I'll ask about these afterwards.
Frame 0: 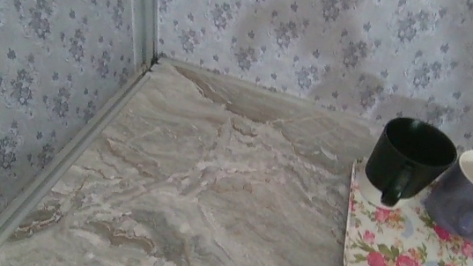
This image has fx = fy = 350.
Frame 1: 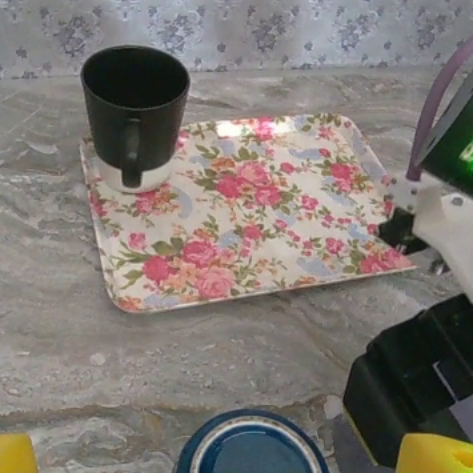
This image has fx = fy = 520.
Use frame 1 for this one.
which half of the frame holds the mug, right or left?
left
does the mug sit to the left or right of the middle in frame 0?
right
